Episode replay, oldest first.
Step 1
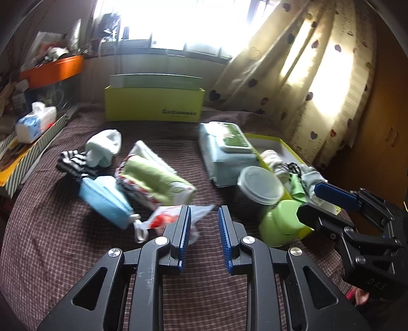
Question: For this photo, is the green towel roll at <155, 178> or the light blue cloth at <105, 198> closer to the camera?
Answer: light blue cloth

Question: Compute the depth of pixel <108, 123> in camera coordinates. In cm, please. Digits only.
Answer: 36

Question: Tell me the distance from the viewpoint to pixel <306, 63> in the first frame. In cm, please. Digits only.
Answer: 48

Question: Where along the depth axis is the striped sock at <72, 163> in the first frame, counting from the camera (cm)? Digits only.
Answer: 18

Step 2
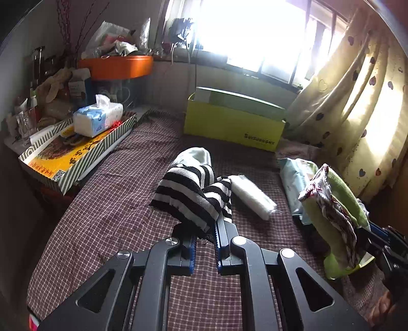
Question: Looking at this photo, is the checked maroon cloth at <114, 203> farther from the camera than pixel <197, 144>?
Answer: nope

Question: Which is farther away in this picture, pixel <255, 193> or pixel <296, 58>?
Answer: pixel <296, 58>

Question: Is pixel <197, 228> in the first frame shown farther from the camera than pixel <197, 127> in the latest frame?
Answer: nope

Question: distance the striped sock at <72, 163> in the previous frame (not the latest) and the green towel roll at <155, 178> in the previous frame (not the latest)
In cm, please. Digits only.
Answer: 14

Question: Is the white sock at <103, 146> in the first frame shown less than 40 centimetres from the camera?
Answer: yep

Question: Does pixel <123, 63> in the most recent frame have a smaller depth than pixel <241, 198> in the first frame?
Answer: nope

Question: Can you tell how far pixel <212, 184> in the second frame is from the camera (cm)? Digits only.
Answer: 11

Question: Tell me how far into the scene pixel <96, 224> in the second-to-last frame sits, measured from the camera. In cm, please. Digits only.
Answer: 17

